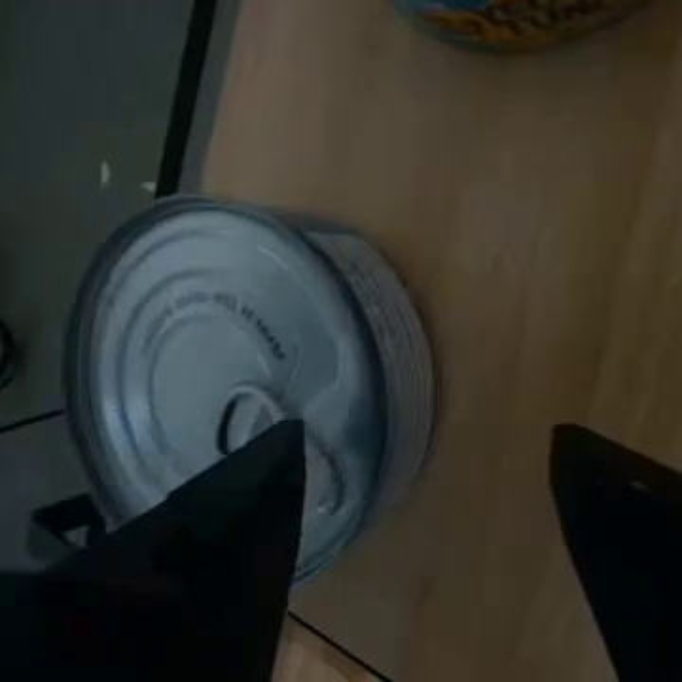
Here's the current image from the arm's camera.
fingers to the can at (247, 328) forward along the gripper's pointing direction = 1.7 cm.
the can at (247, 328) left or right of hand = Left.
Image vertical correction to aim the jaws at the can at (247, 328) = Up.
